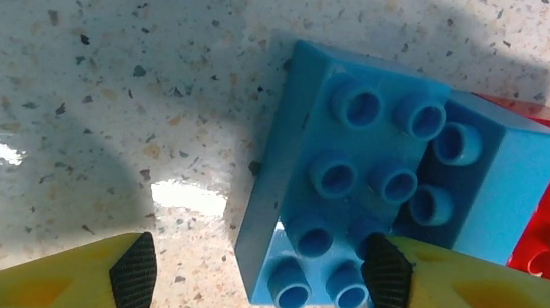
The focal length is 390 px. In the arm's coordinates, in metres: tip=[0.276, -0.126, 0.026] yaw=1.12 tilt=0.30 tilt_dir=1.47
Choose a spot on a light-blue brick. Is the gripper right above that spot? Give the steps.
Light-blue brick: pixel (337, 171)
Spot straight below the gripper: (261, 253)
Gap right in the picture ≈ 0.016 m
Gap up in the picture ≈ 0.023 m
Picture right, in the arm's axes = (cos(yaw), sin(yaw)) = (cos(1.12), sin(1.12)) = (0.436, 0.900)
Picture up, in the arm's axes = (-sin(yaw), cos(yaw)) = (-0.900, 0.436)
Move = gap right · picture right + gap up · picture up = 0.016 · (0.436, 0.900) + 0.023 · (-0.900, 0.436) = (-0.014, 0.024) m
Target = tip + move = (0.276, -0.126) + (-0.014, 0.024) = (0.262, -0.102) m
Length of the move = √((-0.014)² + 0.024²) = 0.028 m
Lined up (within 0.02 m)? 0.028 ≥ 0.02, so no
